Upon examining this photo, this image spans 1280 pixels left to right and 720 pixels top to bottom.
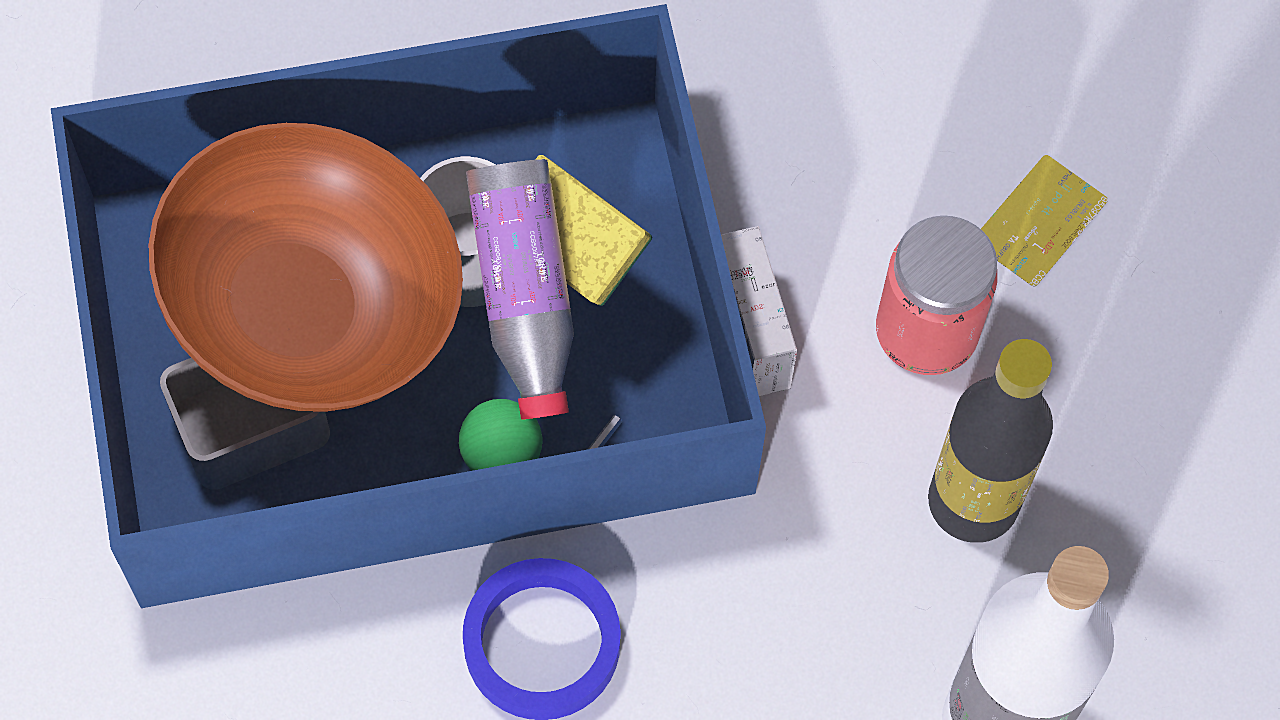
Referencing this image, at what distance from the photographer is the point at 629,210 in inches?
73.30

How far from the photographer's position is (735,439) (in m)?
1.687

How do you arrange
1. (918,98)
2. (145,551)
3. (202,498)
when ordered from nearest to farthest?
(145,551), (202,498), (918,98)

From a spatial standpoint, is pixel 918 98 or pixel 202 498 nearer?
pixel 202 498

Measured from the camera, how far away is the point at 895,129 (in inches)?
74.48

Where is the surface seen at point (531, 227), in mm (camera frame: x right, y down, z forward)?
(-66, -81, 1686)

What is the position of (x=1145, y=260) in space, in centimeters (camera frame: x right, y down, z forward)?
(34.0, -6.7, 185.7)

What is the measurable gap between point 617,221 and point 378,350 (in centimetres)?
17.2

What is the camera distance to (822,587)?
176.5 cm

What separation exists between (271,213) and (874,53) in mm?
443

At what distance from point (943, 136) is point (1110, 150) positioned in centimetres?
11.5

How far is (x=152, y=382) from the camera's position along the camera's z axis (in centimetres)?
180.9

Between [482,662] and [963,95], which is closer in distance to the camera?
[482,662]

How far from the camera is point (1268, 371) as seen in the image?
1827 mm

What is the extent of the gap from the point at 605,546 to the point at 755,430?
0.153 metres

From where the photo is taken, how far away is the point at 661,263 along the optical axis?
6.060 ft

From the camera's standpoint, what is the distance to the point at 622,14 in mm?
1786
